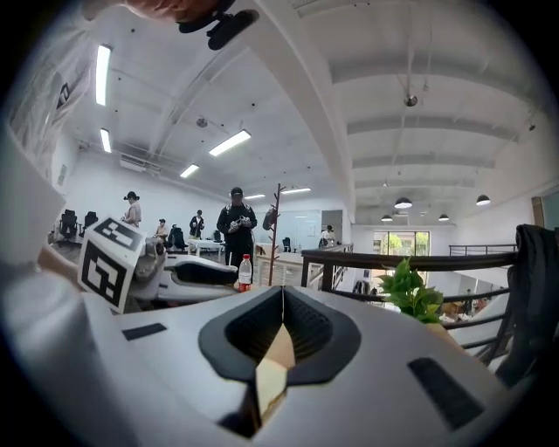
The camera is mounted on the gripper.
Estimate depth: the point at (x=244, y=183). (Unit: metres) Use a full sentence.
The picture puts the point at (x=244, y=183) at a depth of 6.77m.
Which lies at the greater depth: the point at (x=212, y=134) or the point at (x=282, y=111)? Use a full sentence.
Comparing the point at (x=212, y=134) with the point at (x=282, y=111), the object at greater depth is the point at (x=212, y=134).
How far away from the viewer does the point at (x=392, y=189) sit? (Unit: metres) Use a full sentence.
The distance between the camera and the point at (x=392, y=189) comes out to 4.74m.
